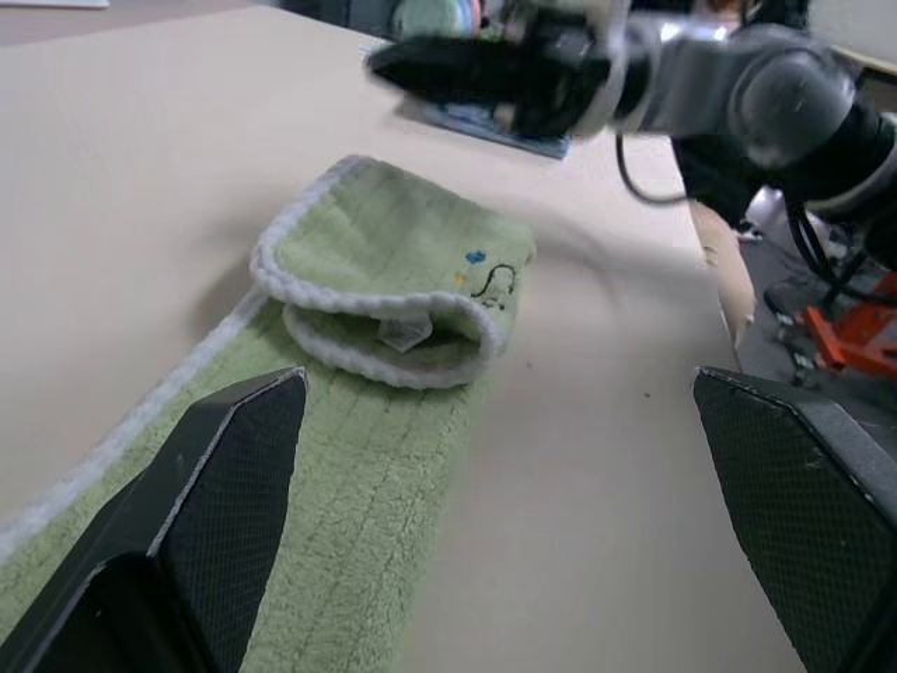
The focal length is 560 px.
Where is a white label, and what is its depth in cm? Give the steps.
Location: (407, 332)
Opposite edges: (379, 339), (431, 329)
Size in pixels = √((431 - 379)² + (339 - 329)²) = 53 px
Actual size ≈ 2.2 cm
Distance = focal length · actual size / size in pixels = 560 · 2.2 / 53 = 23.2 cm
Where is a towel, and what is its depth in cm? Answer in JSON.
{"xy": [387, 276], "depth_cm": 25.5}
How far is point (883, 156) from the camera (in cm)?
30.0
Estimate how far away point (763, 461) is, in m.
0.080
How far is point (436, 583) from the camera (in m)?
0.163
